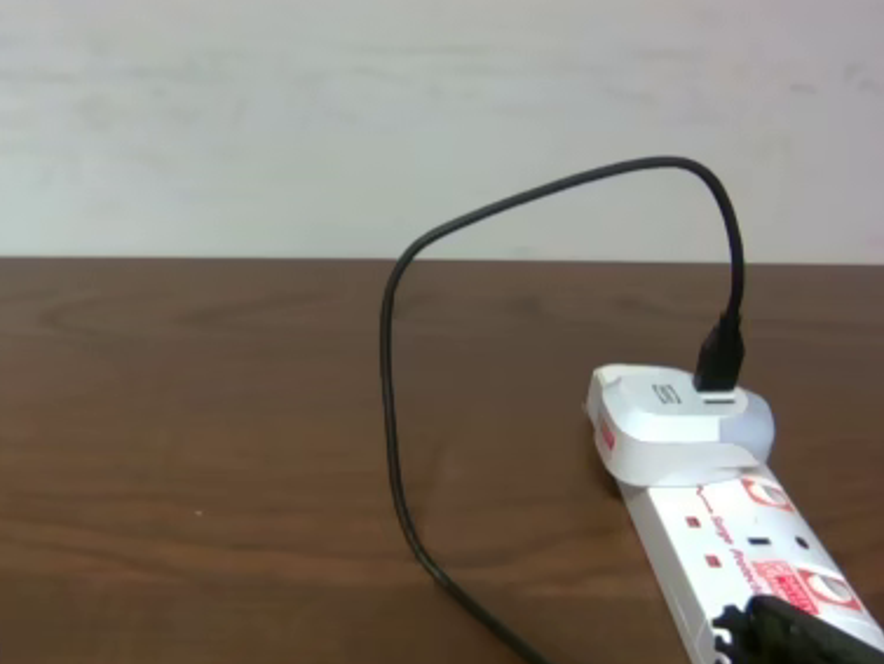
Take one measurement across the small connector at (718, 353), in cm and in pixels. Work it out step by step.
Actual span ≈ 3.0 cm
Edge pixels: (718, 322), (718, 390)
Span in the image = 390 - 322 = 68 px
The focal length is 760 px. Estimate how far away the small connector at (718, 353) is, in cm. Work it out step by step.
Depth = focal length * actual span / span in the image = 760 * 3.0 / 68 = 33.5 cm
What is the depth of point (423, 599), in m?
0.307
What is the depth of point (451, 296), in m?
0.538
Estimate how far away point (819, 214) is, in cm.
56.5
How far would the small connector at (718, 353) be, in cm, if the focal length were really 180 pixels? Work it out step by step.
Depth = focal length * actual span / span in the image = 180 * 3.0 / 68 = 7.9 cm
